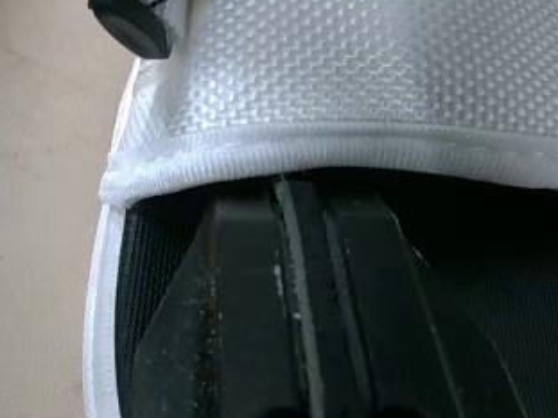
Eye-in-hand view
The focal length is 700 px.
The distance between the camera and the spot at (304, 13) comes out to 9 cm.
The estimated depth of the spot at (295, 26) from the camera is 9 cm.
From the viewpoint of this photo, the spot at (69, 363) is 12 cm away.
